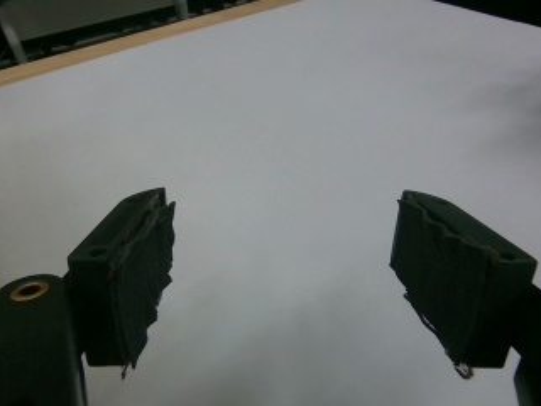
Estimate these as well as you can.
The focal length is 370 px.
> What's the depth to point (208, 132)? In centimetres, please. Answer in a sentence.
The range from the camera to point (208, 132) is 30.6 centimetres.
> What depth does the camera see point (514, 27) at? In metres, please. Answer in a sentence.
The z-distance from the camera to point (514, 27) is 0.480 metres.
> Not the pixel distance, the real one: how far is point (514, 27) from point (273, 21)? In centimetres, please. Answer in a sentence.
The straight-line distance between point (514, 27) and point (273, 21) is 30.7 centimetres.
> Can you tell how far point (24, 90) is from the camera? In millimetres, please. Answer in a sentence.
The distance from the camera to point (24, 90) is 360 millimetres.
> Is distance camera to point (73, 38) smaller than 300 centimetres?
Yes.
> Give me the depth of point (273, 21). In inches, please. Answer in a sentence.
In this image, the depth of point (273, 21) is roughly 19.7 inches.
